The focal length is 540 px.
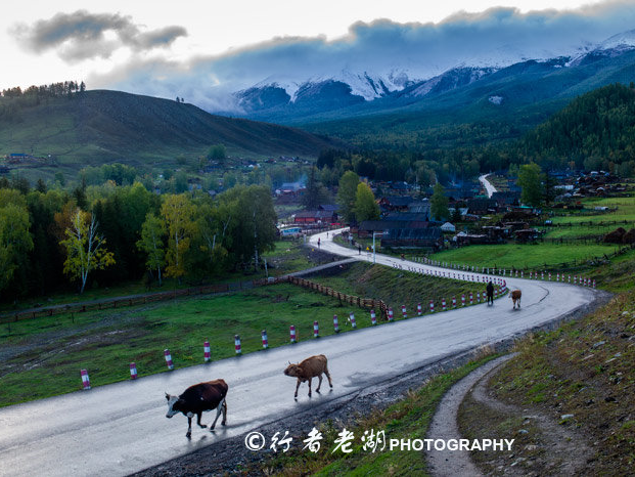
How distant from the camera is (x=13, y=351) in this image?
125 feet

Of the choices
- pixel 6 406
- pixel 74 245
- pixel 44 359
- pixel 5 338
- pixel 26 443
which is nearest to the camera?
pixel 26 443

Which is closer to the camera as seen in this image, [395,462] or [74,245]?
[395,462]

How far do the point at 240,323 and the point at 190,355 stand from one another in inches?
544

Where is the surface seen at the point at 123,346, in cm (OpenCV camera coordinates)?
(-1341, 745, 3708)

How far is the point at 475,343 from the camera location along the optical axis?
85.7 ft

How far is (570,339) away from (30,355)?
3312 cm

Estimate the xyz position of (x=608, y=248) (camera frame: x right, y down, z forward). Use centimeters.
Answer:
(3584, 120, 6544)

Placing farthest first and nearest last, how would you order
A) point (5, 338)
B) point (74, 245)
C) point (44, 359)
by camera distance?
point (74, 245) → point (5, 338) → point (44, 359)

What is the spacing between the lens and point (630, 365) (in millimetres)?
12967

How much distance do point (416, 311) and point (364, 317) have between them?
8.93 m

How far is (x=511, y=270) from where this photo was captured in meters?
60.8

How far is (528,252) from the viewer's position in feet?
236

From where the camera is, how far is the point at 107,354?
111 feet

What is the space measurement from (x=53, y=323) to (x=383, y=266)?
40822mm

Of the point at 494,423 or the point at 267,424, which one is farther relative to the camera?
the point at 267,424

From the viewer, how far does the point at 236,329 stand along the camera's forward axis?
1650 inches

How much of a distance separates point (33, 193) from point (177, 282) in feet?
82.9

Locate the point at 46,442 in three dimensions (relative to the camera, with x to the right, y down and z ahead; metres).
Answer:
(-7.93, 5.98, 15.76)

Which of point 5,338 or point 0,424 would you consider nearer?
point 0,424

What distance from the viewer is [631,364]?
12998 millimetres

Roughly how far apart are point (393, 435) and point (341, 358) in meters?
9.61

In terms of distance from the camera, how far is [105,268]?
7199 centimetres
